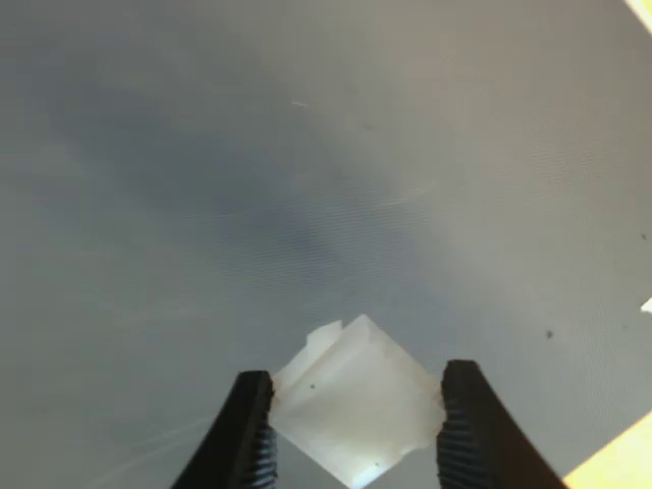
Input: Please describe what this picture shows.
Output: Two dark gripper fingers are positioned on either side of a pale, roughly square piece above a grey surface with a few specks, and a bright yellowish area appears at the lower right.
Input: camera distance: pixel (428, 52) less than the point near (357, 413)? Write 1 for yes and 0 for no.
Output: 0
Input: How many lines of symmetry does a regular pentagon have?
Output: A regular pentagon has five lines of symmetry.
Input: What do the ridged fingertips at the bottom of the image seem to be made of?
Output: Rubber or plastic, apparently.
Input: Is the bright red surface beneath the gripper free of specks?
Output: The surface is grey, not red, and has some specks.
